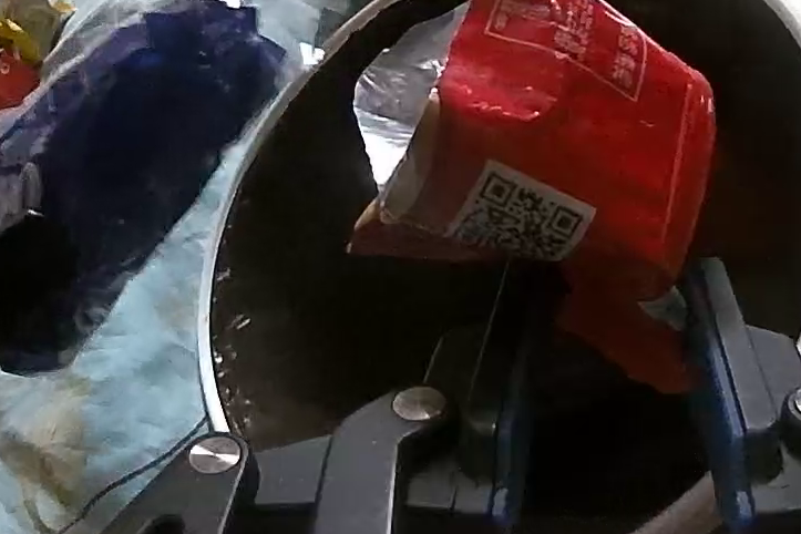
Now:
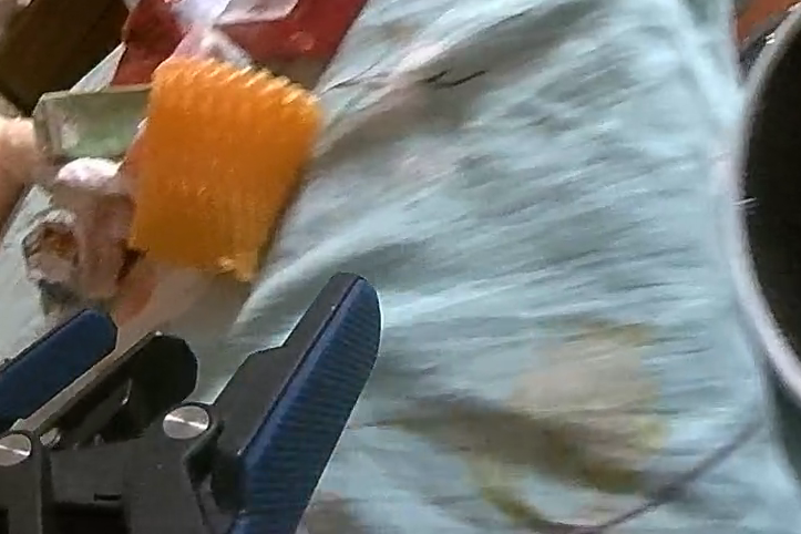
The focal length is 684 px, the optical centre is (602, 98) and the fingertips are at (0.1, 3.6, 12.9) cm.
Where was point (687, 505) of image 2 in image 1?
[93, 520]
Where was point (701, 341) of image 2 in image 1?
[111, 395]
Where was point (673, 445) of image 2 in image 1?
[86, 473]
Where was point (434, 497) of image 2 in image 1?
[8, 507]
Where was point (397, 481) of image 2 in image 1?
out of view
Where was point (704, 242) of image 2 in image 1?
[132, 313]
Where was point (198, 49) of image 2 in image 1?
out of view
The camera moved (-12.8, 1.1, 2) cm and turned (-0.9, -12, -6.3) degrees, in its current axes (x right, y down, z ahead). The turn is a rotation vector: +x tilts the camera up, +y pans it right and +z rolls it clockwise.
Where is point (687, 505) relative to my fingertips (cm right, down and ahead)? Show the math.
In image 1: (93, 520)
Lens distortion: too large to triangulate
Depth ~ 11.5 cm
Right of the camera ~ 1.6 cm
Down from the camera ~ 7.9 cm
Offset = (right, down, depth) - fingertips = (1.6, 7.9, 11.5) - (0.1, 3.6, 12.9) = (1.5, 4.3, -1.4) cm
Would the fingertips close on that exact spot? no
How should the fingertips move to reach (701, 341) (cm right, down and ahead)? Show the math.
In image 1: (111, 395)
Lens distortion: too large to triangulate
Depth ~ 14.0 cm
Right of the camera ~ 2.1 cm
Down from the camera ~ 5.2 cm
Offset = (right, down, depth) - fingertips = (2.1, 5.2, 14.0) - (0.1, 3.6, 12.9) = (2.0, 1.6, 1.1) cm
Would the fingertips close on that exact spot? no
